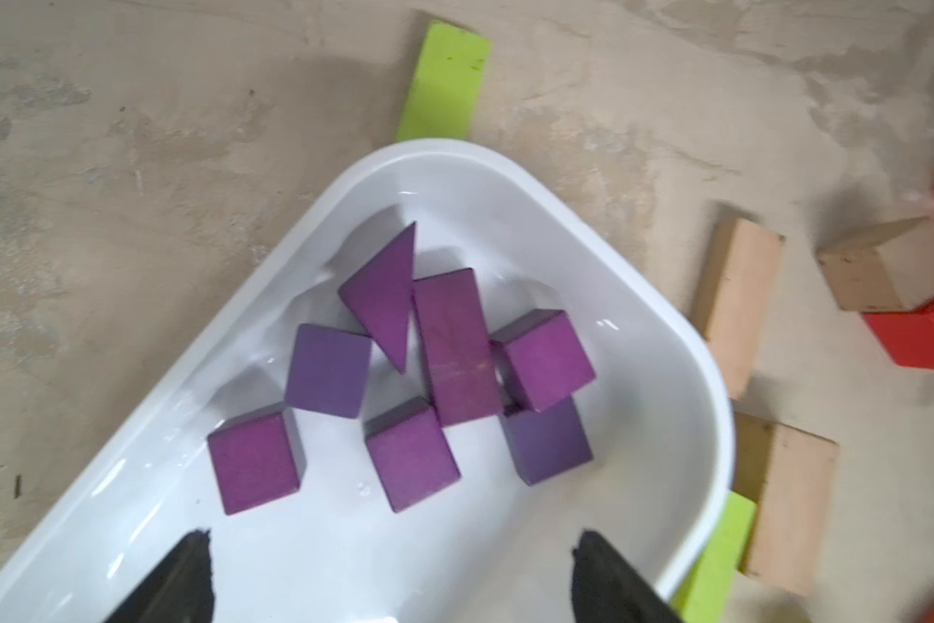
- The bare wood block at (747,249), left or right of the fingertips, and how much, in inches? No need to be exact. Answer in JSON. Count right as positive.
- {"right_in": 6}
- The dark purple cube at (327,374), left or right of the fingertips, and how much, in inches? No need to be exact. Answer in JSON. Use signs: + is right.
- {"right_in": -1}
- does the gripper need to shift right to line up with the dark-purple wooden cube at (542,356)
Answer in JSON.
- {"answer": true}
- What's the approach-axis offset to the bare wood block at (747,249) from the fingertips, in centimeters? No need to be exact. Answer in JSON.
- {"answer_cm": 15}
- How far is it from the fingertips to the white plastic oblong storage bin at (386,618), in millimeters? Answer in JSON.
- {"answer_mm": 148}
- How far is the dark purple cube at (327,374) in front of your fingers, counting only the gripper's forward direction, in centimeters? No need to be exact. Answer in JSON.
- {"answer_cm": 9}
